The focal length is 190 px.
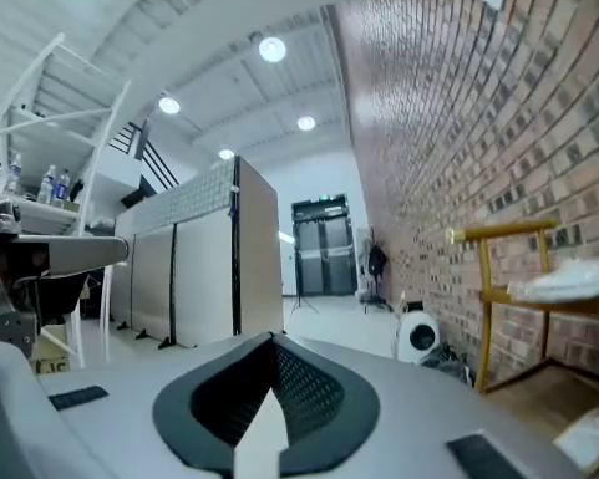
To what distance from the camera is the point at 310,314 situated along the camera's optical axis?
334.3 cm

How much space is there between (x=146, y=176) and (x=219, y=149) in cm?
385.1

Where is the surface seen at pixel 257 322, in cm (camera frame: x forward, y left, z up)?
(151.8, 35.6, -72.8)

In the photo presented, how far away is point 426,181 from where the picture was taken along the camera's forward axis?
124.9 cm

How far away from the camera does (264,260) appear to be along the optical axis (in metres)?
1.796

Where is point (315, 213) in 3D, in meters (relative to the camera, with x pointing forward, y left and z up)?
(6.010, -0.524, 0.839)

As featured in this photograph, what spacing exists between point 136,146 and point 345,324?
5099 millimetres

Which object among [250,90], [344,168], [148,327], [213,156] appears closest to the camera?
[148,327]

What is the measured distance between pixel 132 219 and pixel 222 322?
218.8 cm

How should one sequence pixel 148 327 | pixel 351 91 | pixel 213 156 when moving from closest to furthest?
pixel 148 327 < pixel 351 91 < pixel 213 156

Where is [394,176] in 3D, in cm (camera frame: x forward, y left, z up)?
(207.3, -112.4, 73.9)

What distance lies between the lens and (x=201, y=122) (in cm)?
504.9

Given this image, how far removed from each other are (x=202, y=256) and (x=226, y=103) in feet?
17.729

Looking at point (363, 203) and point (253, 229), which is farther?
point (363, 203)

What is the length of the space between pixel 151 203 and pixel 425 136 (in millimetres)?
2913

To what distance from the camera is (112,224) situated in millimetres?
2807

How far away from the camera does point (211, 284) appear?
142.6 cm

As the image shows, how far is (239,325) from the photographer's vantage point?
129.6 cm

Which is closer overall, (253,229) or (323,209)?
(253,229)

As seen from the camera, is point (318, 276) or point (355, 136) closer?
point (355, 136)

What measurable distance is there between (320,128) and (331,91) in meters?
1.612

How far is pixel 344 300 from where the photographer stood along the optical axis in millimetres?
4819

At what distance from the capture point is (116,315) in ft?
6.202
